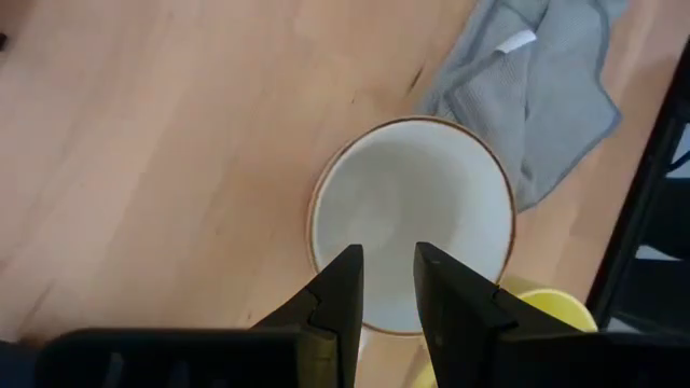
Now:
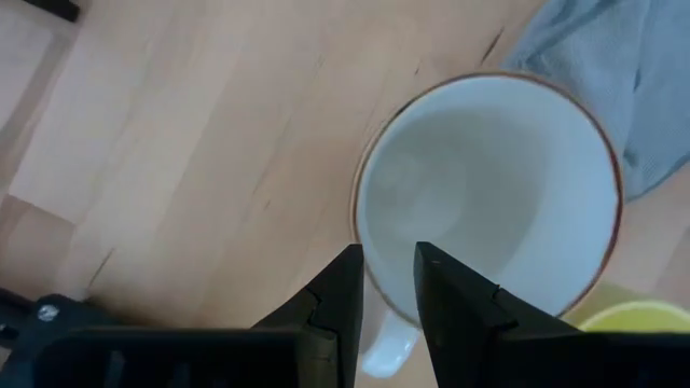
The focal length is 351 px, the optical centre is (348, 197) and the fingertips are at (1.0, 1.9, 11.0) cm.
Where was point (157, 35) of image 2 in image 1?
[97, 64]
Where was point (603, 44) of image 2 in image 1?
[499, 84]
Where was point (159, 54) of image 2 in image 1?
[99, 83]
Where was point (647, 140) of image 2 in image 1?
[538, 159]
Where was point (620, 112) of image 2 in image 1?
[516, 137]
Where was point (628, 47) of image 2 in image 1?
[517, 88]
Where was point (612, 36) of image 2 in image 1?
[506, 78]
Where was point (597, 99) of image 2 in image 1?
[498, 127]
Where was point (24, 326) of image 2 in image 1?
out of view
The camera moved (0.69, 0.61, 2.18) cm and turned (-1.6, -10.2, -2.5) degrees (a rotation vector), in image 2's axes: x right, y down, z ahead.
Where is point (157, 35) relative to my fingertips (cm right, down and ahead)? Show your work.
Match in image 1: (97, 64)
Lens distortion: small
With the camera's turn undone = (97, 64) rotated by (1.6, 10.2, 2.5) degrees = (185, 58)
Parallax in x = 185 - 157 = 28 px
Pixels from centre = 185 - 348 = -163 px
Depth = (focal length * move right - pixels from centre * move ahead) / parallax = (351 * 0.69 - (-163) * 2.18) / 28 = (242.19 - (-355.34)) / 28 = 597.53 / 28 = 21.3 cm
Right of the camera ≈ -11.7 cm
Down from the camera ≈ -10.0 cm
From the fingertips = (right, down, depth) - fingertips = (-11.7, -10.0, 21.3) - (1.0, 1.9, 11.0) = (-12.7, -11.9, 10.3) cm
Between the fingers? no
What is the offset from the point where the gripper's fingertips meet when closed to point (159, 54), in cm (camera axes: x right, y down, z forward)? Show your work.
Match in image 1: (99, 83)
Lens distortion: small
With the camera's turn undone = (99, 83) rotated by (1.6, 10.2, 2.5) degrees = (186, 75)
Parallax in x = 186 - 159 = 27 px
Pixels from centre = 186 - 348 = -162 px
Depth = (focal length * move right - pixels from centre * move ahead) / parallax = (351 * 0.69 - (-162) * 2.18) / 27 = (242.19 - (-353.16)) / 27 = 595.35 / 27 = 22.1 cm
Right of the camera ≈ -12.1 cm
Down from the camera ≈ -9.1 cm
From the fingertips = (right, down, depth) - fingertips = (-12.1, -9.1, 22.1) - (1.0, 1.9, 11.0) = (-13.1, -11.0, 11.1) cm
Between the fingers? no
